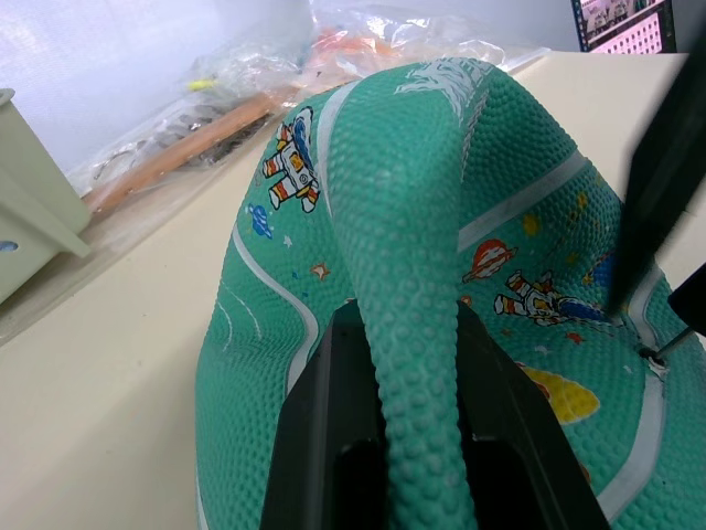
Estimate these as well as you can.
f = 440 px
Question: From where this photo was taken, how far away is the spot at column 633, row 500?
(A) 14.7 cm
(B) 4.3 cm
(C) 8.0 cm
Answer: (C)

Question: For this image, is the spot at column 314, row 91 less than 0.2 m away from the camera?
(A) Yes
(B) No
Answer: (B)

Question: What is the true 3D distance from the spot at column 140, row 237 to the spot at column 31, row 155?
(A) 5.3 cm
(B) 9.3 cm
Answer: (B)

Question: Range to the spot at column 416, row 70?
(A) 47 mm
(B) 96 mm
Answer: (B)

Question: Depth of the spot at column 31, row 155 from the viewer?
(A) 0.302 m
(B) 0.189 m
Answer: (A)

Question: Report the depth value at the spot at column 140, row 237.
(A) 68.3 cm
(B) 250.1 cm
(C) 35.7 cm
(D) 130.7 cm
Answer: (C)

